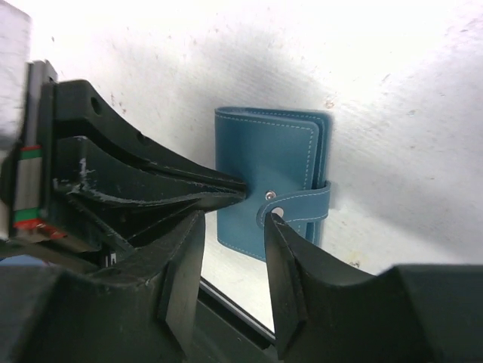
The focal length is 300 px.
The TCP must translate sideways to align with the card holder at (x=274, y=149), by 0.024 m to the right.
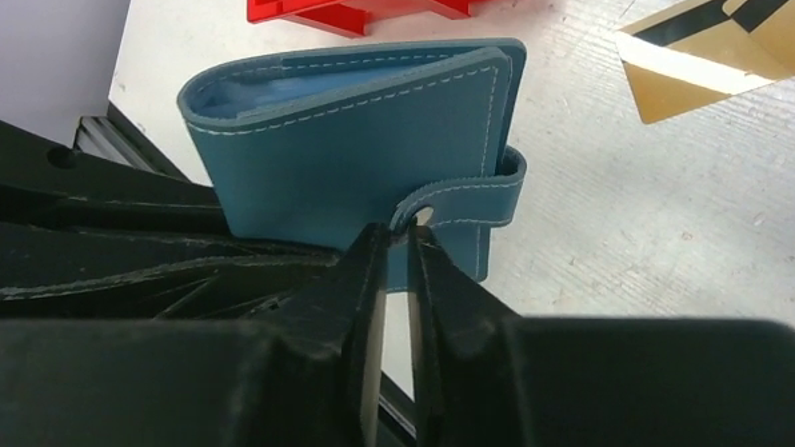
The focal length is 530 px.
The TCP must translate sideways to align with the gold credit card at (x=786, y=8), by 0.176 m to the right.
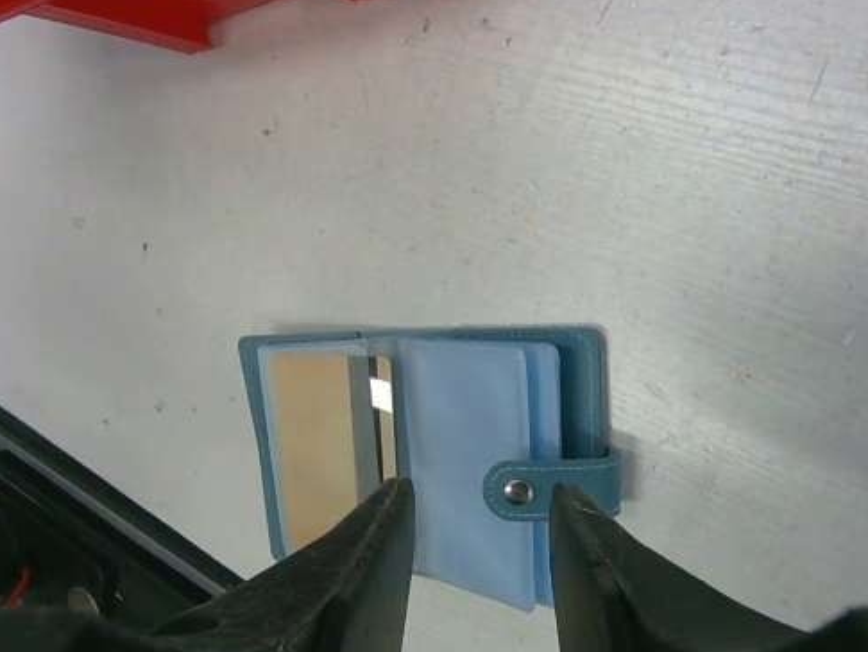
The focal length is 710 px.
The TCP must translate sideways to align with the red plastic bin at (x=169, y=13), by 0.125 m to the left.
